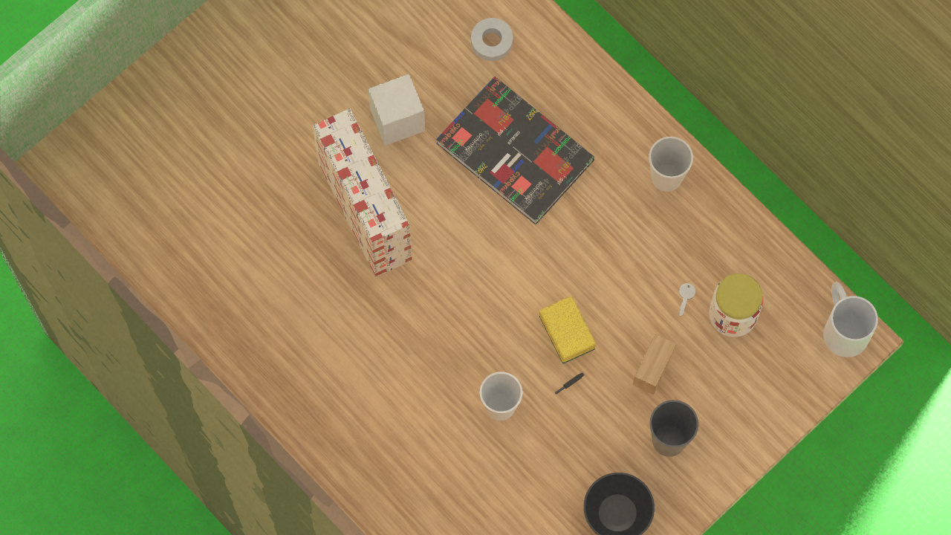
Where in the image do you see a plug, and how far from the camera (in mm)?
[570,382], 4101 mm

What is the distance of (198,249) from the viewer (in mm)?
4173

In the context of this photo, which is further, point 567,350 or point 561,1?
point 561,1

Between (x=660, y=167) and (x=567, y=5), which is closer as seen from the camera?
(x=660, y=167)

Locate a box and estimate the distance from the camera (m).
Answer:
(362,192), 4.014 m

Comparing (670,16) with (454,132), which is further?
(670,16)

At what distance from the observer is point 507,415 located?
404.9 centimetres

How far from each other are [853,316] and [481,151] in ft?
2.102

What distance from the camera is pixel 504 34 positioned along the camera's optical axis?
4264 millimetres

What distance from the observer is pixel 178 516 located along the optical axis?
4.878m

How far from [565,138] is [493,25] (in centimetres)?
22.5

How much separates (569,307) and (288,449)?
19.14 inches

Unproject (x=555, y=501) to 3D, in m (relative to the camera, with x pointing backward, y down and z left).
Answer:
(-4.052, 0.358, -0.122)

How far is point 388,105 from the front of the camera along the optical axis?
4148mm

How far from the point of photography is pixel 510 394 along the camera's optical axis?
13.406 feet

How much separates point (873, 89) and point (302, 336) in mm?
1054

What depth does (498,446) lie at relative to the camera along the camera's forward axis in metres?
4.078

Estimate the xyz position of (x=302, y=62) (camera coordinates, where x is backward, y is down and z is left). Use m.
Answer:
(-4.268, -0.330, 0.278)

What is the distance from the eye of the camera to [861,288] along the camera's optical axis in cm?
501.4
